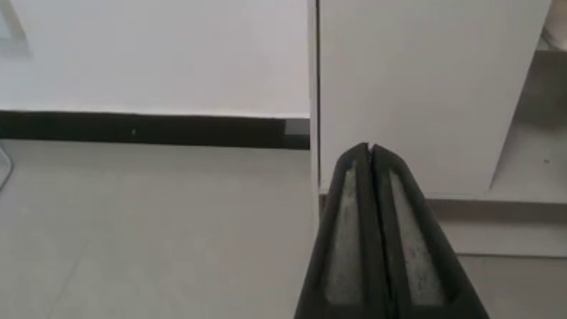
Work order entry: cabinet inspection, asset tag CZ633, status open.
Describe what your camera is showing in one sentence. The tips of my dark gripper point towards a pale floor, with a white wall on the left and a white cabinet with an open shelf area on the right.
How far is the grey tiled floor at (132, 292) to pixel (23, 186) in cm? 38.4 centimetres.
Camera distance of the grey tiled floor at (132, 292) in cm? 81.8 centimetres.
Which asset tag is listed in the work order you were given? The asset tag listed is CZ633.
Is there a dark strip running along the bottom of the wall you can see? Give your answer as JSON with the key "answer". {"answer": "yes"}
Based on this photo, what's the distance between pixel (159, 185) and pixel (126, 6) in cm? 35.1 centimetres.
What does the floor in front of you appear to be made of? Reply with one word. Tile
